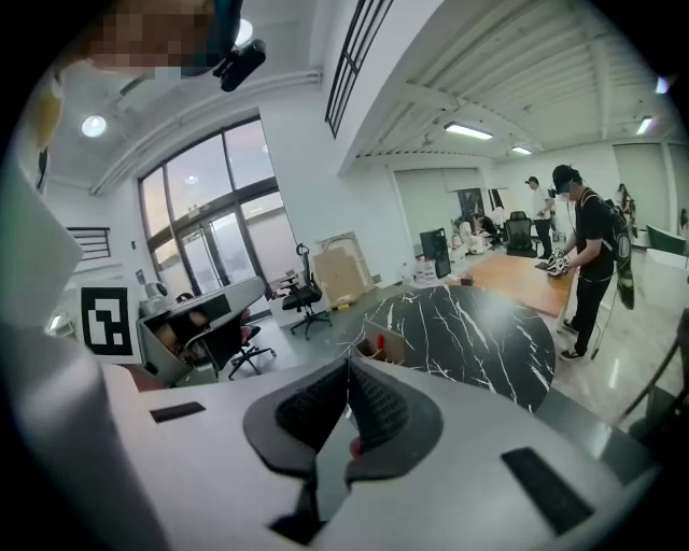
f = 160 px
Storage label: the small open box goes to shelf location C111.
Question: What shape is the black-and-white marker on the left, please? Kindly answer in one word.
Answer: Square

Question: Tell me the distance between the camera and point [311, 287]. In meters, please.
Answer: 2.30 meters

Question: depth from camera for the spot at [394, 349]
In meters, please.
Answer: 0.40 meters

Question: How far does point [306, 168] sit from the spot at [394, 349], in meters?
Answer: 3.55 meters

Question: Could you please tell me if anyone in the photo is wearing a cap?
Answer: Yes, someone is.

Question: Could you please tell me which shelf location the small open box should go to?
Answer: Shelf location C111

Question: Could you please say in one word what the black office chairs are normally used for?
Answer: Sitting

